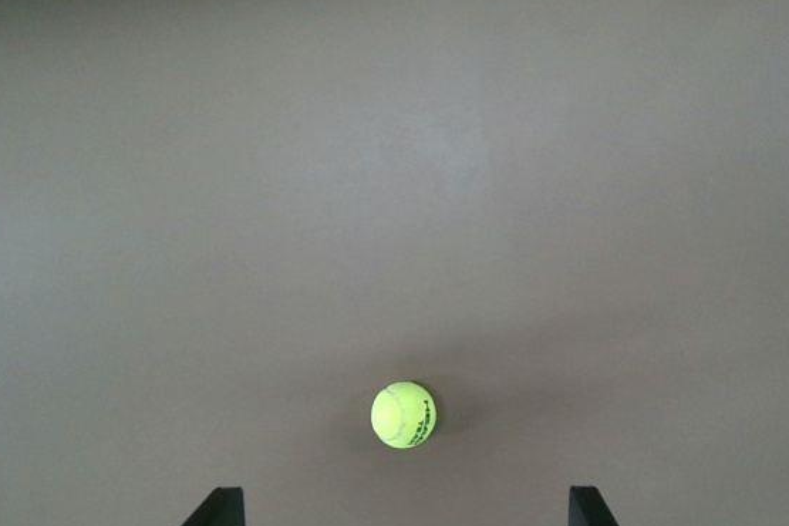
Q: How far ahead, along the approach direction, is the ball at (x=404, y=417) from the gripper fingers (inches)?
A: 14.6 in.
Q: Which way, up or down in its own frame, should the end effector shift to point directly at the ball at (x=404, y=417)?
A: Down.
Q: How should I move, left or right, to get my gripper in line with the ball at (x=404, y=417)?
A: Left.
